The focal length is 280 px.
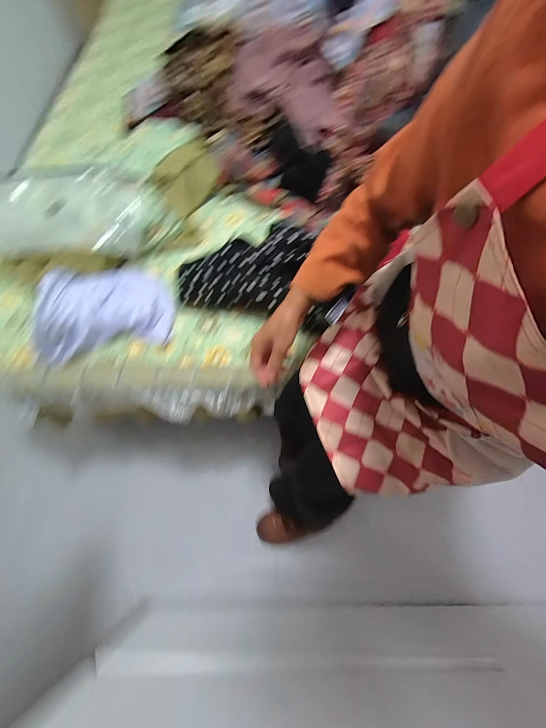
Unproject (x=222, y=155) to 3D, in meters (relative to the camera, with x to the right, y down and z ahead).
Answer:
(-0.131, -0.545, 0.738)

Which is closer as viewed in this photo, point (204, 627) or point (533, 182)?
point (533, 182)

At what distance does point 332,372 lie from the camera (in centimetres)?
49.0

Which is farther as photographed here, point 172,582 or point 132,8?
point 132,8

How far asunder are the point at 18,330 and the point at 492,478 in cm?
92.2

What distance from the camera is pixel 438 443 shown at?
0.427m

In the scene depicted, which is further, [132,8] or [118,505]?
[132,8]

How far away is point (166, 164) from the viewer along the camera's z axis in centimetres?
70.4

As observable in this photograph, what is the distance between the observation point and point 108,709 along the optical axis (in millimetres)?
449

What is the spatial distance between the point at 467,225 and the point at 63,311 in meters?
0.649

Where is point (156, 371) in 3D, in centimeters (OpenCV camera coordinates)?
(-23.9, 1.5, 57.8)

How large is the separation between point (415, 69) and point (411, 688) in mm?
1219

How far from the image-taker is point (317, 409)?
1.571 ft

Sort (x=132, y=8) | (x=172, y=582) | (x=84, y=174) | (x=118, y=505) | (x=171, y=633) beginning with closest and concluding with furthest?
(x=84, y=174), (x=171, y=633), (x=172, y=582), (x=118, y=505), (x=132, y=8)

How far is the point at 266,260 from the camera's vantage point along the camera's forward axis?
0.587 meters

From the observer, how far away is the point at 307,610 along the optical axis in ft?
2.501

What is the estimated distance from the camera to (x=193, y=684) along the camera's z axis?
1.677 feet

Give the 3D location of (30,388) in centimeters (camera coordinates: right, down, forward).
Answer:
(-50.9, 5.2, 59.3)

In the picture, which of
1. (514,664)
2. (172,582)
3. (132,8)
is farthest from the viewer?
(132,8)

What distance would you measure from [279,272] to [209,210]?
1.124ft

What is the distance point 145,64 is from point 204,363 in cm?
133.6

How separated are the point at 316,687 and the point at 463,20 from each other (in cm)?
133.8

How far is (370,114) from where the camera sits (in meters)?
0.675
